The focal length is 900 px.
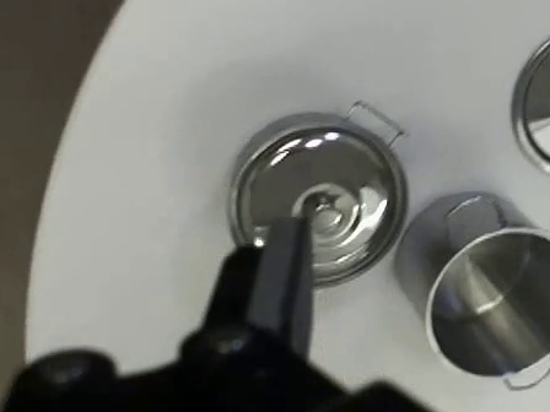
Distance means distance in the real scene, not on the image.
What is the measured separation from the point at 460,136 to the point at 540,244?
0.079 metres

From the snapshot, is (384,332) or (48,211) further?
(384,332)

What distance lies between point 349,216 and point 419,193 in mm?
64

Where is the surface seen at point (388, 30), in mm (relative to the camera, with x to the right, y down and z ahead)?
(64, -99, 497)

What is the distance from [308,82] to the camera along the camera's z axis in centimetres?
50.3

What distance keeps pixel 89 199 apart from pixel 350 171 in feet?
0.484

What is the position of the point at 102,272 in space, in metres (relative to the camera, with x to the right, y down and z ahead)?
(-0.096, 0.037, 0.532)

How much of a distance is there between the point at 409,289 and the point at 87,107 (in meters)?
0.209

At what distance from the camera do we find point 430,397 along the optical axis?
22.80 inches

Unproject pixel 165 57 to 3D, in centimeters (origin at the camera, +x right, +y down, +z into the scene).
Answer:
(-5.8, -8.1, 49.2)

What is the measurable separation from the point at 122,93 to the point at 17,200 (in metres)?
0.854

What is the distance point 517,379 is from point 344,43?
25.1cm

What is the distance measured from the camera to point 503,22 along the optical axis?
0.501m

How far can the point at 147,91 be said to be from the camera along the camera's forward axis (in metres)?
0.498

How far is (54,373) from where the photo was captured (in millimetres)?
109

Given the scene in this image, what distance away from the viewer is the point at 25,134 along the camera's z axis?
1.273 metres

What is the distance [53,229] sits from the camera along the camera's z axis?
1.709 ft

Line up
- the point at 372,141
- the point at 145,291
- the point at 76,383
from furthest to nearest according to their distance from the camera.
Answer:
the point at 145,291
the point at 372,141
the point at 76,383

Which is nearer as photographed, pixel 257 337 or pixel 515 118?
pixel 257 337

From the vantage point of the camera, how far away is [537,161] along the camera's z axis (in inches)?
20.70

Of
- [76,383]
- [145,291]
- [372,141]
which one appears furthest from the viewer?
[145,291]

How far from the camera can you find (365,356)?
0.565 m

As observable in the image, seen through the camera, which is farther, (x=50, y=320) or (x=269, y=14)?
(x=50, y=320)
